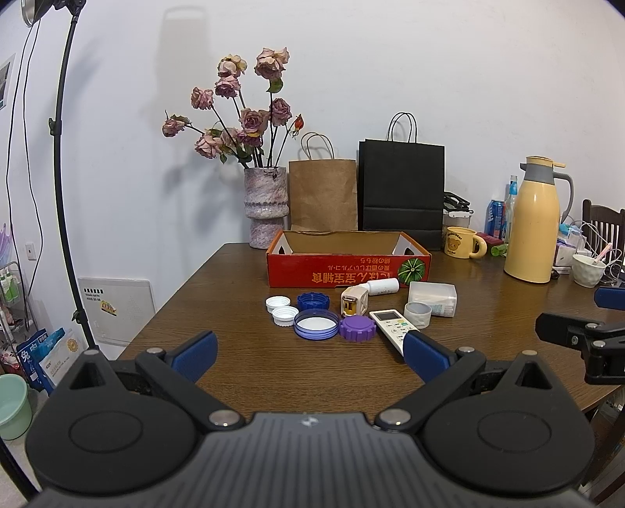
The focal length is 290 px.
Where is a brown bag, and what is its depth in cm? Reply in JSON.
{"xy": [322, 195], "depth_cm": 86.7}
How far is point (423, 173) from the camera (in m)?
0.80
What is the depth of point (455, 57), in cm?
76.9
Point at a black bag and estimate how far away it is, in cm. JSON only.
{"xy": [400, 192], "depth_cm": 81.7}
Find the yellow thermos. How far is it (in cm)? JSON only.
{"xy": [535, 223], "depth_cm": 54.9}
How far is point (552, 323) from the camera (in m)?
0.13
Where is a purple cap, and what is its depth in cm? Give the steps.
Pixel: (358, 328)
Edge pixels: (339, 326), (376, 330)
Apparent span = sqrt((376 - 339)^2 + (330 - 326)^2) = 37 px
True span ≈ 5.3 cm
Depth = focal length * true span / apparent span = 290 * 5.3 / 37 = 41.5 cm
